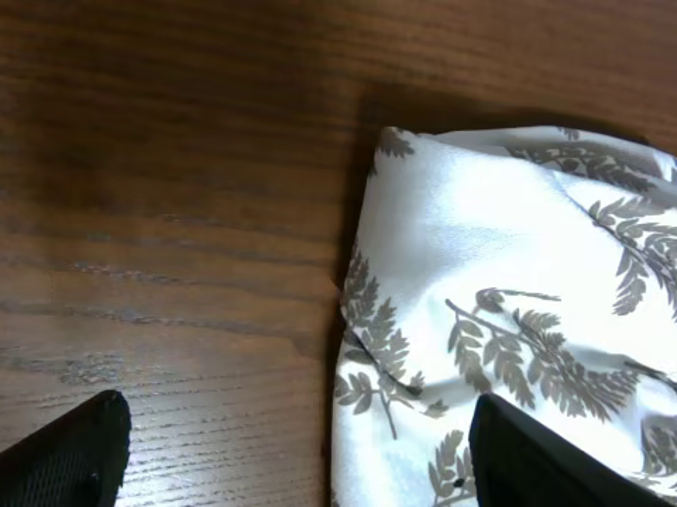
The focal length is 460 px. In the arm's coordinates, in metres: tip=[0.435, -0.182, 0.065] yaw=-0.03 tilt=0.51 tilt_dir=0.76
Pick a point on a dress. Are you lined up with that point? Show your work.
Dress: pixel (516, 282)
Going straight down, the gripper lands at: (217, 330)
Error right in the picture ≈ 0.091 m
Error up in the picture ≈ 0.020 m
Picture right, in the arm's axes = (cos(yaw), sin(yaw)) = (cos(-0.03), sin(-0.03)) = (1.000, -0.030)
Picture up, in the arm's axes = (-sin(yaw), cos(yaw)) = (0.030, 1.000)
Move = error right · picture right + error up · picture up = 0.091 · (1.000, -0.030) + 0.020 · (0.030, 1.000) = (0.092, 0.017) m
New position = tip + move = (0.435, -0.182) + (0.092, 0.017) = (0.527, -0.165) m
Length of the move = √(0.092² + 0.017²) = 0.094 m
Lined up (within 0.02 m)? 0.094 ≥ 0.02, so no
